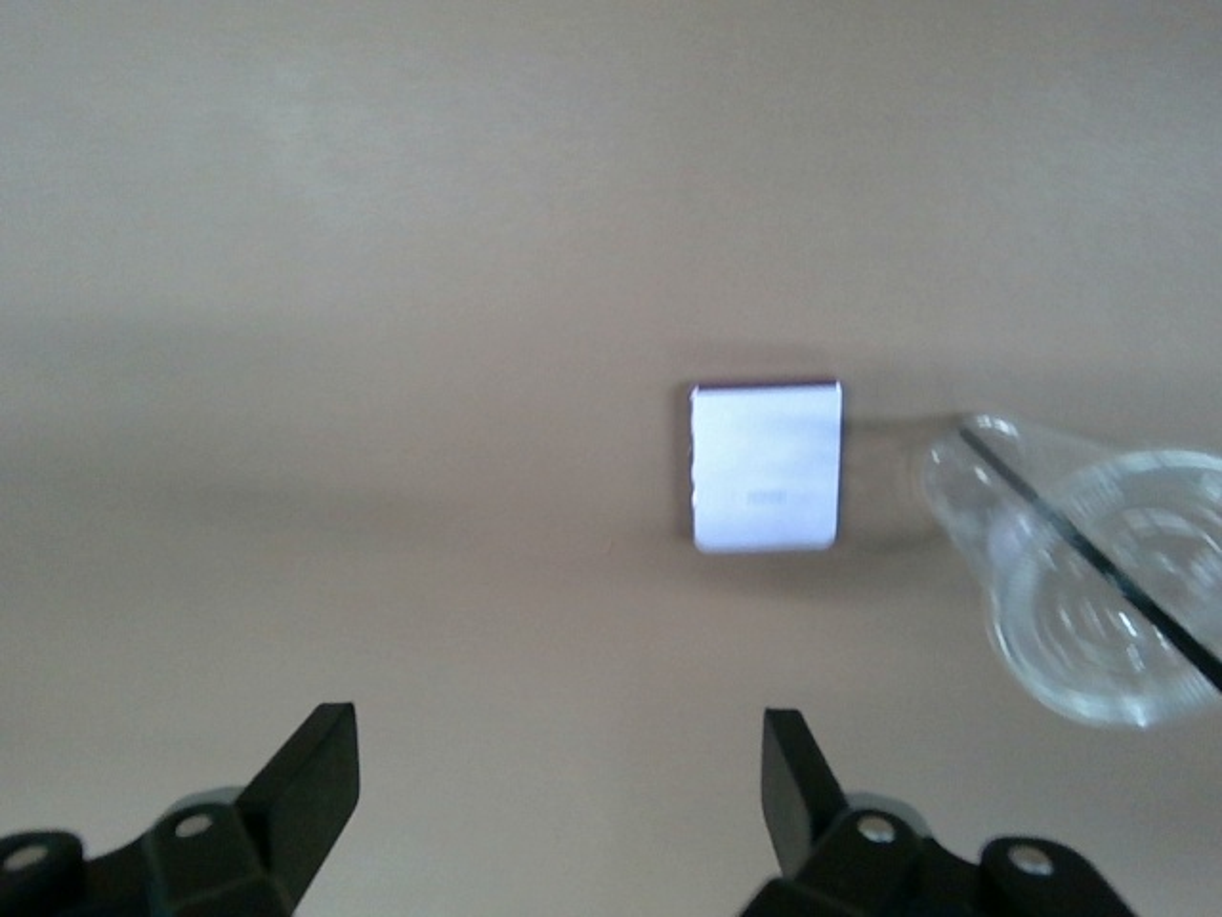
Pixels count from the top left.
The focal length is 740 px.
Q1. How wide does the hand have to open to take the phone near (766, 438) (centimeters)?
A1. about 7.6 centimeters

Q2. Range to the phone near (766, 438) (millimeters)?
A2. about 374 millimeters

